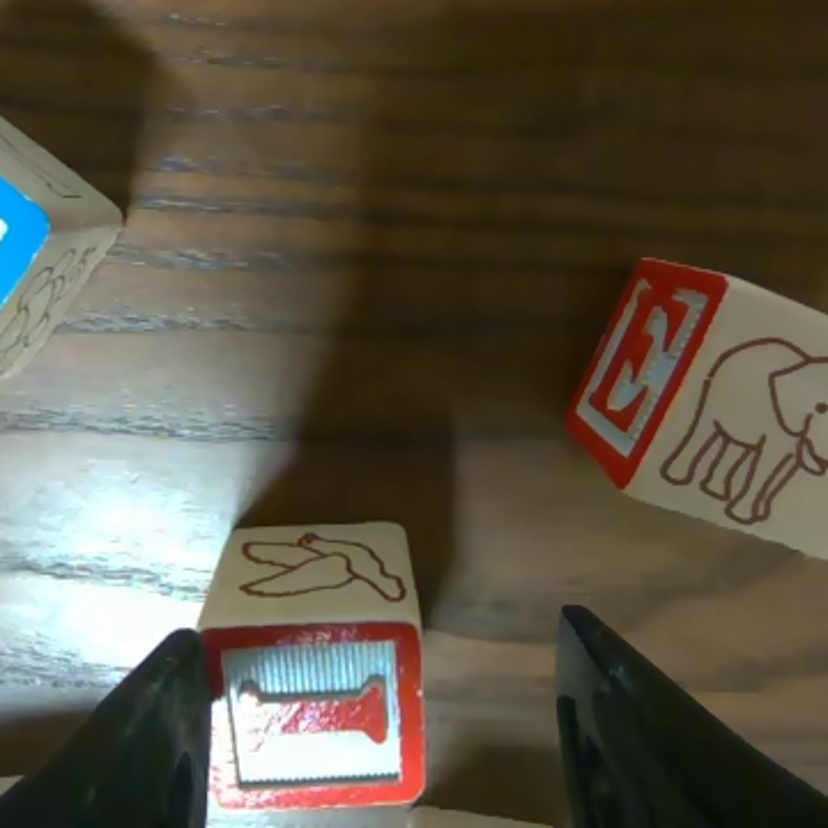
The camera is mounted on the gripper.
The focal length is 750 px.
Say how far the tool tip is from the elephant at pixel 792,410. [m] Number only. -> 0.063
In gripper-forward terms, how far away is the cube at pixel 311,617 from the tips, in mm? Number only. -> 5
